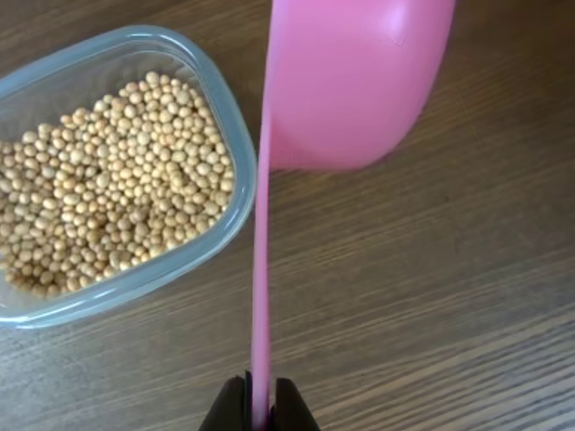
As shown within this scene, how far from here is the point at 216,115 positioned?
0.223m

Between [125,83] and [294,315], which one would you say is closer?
[125,83]

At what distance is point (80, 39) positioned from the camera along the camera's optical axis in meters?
0.302

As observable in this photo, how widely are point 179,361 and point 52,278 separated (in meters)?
0.089

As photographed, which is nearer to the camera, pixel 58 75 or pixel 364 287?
pixel 58 75

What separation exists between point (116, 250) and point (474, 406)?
0.715 feet

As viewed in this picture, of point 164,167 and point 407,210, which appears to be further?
point 407,210

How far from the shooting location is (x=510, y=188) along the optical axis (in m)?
0.286

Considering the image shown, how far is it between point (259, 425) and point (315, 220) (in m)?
0.216

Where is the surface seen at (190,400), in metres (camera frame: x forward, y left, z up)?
(0.282, 0.058, -0.110)

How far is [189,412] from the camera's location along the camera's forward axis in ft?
0.923

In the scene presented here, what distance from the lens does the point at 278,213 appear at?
0.289m

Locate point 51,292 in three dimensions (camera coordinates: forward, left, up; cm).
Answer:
(23.5, 11.9, -3.9)

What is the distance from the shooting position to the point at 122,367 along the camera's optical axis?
0.285 m

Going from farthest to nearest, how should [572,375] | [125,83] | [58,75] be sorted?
1. [572,375]
2. [125,83]
3. [58,75]

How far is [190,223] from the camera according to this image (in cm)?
24.4

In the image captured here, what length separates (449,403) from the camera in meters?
0.277

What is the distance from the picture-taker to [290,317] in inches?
11.18

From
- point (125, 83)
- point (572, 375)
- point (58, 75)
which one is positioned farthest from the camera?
point (572, 375)

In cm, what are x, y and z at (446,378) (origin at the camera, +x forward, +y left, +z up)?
(27.8, -9.1, -9.3)

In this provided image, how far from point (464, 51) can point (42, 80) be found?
0.773 ft

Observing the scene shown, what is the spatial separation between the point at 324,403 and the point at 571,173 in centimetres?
19.5

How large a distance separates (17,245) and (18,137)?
5.7 centimetres
